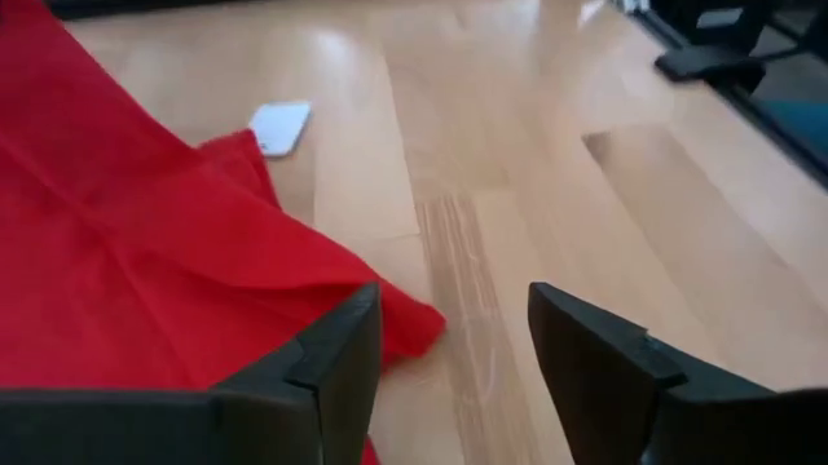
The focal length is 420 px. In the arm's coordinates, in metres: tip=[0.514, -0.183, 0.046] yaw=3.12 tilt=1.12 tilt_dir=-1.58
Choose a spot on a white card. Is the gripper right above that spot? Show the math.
White card: at (280, 116)
Where the gripper would land: (452, 383)
Offset right in the image: about -0.095 m
Offset up in the image: about 0.165 m
Image right, in the arm's axes = (cos(yaw), sin(yaw)) = (cos(3.12), sin(3.12)) = (-1.000, 0.022)
Image up, in the arm's axes = (-sin(yaw), cos(yaw)) = (-0.022, -1.000)
Move = offset right * image right + offset up * image up = -0.095 * (-1.000, 0.022) + 0.165 * (-0.022, -1.000) = (0.091, -0.167) m
New position = tip + move = (0.514, -0.183) + (0.091, -0.167) = (0.605, -0.350) m
Length of the move = sqrt(0.091^2 + (-0.167)^2) = 0.190 m
Lined up (within 0.02 m)? 0.190 >= 0.02, so no
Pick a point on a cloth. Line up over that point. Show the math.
Cloth: at (164, 275)
Where the gripper would land: (452, 383)
Offset right in the image: about -0.115 m
Offset up in the image: about 0.045 m
Image right, in the arm's axes = (cos(yaw), sin(yaw)) = (cos(3.12), sin(3.12)) = (-1.000, 0.022)
Image up, in the arm's axes = (-sin(yaw), cos(yaw)) = (-0.022, -1.000)
Move = offset right * image right + offset up * image up = -0.115 * (-1.000, 0.022) + 0.045 * (-0.022, -1.000) = (0.114, -0.048) m
New position = tip + move = (0.514, -0.183) + (0.114, -0.048) = (0.628, -0.231) m
Length of the move = sqrt(0.114^2 + (-0.048)^2) = 0.124 m
Already lined up (within 0.02 m)? 0.124 >= 0.02, so no
